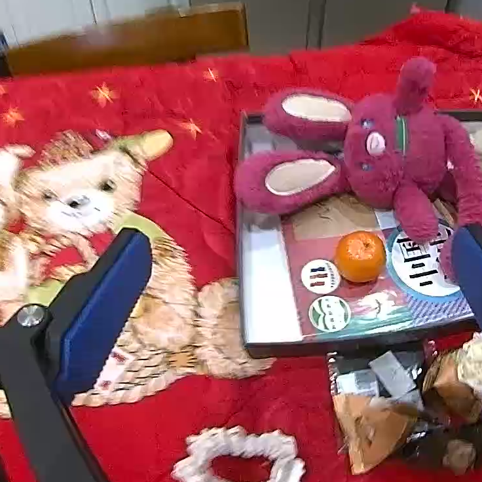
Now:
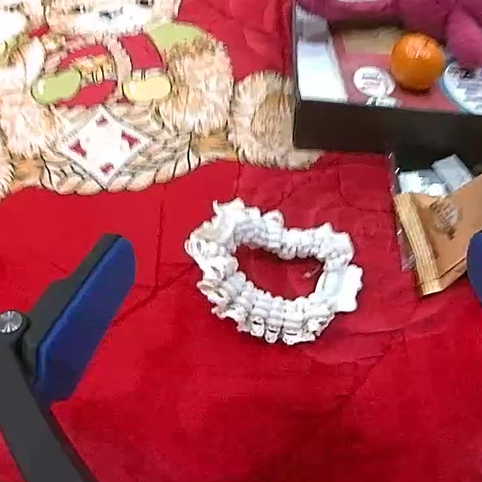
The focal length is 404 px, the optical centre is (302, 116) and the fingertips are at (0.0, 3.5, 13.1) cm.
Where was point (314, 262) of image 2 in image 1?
[267, 459]
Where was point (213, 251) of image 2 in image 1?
[193, 472]
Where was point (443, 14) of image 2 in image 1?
[391, 190]
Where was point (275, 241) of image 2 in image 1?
[237, 450]
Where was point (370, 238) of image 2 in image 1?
[312, 432]
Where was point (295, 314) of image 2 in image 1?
out of view
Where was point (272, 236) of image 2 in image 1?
[235, 448]
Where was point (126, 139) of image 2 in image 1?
[115, 356]
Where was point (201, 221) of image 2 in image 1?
[182, 453]
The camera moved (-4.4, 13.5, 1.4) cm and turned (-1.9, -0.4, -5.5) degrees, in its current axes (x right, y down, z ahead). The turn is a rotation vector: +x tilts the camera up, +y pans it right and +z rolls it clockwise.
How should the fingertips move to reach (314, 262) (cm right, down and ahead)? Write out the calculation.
Match in image 1: (267, 459)
Lens distortion: too large to triangulate
Depth by eye ≈ 17.8 cm
Right of the camera ≈ 0.5 cm
Down from the camera ≈ 6.8 cm
From the fingertips = (right, down, depth) - fingertips = (0.5, 6.8, 17.8) - (0.0, 3.5, 13.1) = (0.5, 3.3, 4.7) cm
Between the fingers? no
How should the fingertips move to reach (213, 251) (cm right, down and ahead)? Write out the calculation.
Match in image 1: (193, 472)
Lens distortion: too large to triangulate
Depth by eye ≈ 14.3 cm
Right of the camera ≈ -3.4 cm
Down from the camera ≈ 5.1 cm
From the fingertips = (right, down, depth) - fingertips = (-3.4, 5.1, 14.3) - (0.0, 3.5, 13.1) = (-3.4, 1.6, 1.2) cm
Between the fingers? no
